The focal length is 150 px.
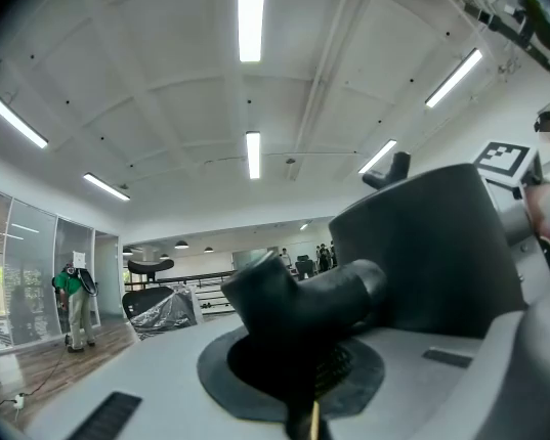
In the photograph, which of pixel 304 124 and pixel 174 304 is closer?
pixel 174 304

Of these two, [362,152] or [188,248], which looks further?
[188,248]

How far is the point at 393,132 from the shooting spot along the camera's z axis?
2741mm

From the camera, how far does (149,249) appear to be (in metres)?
5.349

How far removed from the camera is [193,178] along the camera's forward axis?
377.6cm

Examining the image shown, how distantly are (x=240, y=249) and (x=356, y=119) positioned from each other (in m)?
5.012

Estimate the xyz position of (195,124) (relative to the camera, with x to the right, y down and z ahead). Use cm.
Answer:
(-154.4, -185.5, 255.9)

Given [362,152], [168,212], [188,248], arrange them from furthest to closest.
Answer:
[188,248]
[168,212]
[362,152]

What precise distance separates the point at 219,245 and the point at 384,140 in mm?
5817

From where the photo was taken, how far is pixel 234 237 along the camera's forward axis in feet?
17.575

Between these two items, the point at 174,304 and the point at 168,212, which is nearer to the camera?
the point at 174,304

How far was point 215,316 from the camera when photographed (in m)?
3.188

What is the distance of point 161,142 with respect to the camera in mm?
2699

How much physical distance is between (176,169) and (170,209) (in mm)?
1205

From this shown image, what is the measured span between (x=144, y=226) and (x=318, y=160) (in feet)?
17.019

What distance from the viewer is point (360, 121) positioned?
259.5cm

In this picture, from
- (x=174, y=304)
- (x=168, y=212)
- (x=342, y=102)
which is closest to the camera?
(x=174, y=304)

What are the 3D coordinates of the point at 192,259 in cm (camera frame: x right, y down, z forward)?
(-296.7, 137.9, 504.7)

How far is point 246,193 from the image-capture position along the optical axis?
423.9 centimetres

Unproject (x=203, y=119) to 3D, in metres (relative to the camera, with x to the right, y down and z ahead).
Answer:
(-1.348, -1.898, 2.492)

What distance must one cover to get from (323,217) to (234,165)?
2.814 m

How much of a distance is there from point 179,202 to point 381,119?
532.6cm

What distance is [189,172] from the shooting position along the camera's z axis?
354.8 cm
